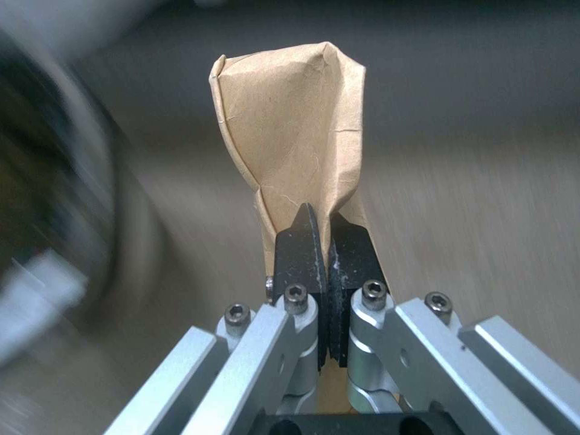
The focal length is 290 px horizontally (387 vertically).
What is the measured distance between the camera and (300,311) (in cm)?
9.0

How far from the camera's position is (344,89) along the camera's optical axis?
0.117m

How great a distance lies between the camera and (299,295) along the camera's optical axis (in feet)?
0.298

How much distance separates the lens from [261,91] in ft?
0.450

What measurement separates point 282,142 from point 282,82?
0.069 feet

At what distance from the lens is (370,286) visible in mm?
94

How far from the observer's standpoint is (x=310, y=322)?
0.088m

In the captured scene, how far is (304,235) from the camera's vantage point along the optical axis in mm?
118

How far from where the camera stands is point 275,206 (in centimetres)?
15.0

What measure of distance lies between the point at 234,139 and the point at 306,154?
0.117 feet

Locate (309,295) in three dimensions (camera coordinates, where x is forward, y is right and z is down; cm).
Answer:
(9.5, 0.6, 1.9)

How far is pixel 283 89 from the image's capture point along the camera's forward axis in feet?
0.445

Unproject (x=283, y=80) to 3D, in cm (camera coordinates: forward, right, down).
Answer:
(13.5, -0.4, -4.7)

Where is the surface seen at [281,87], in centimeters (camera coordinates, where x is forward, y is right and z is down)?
(13.6, -0.4, -4.5)
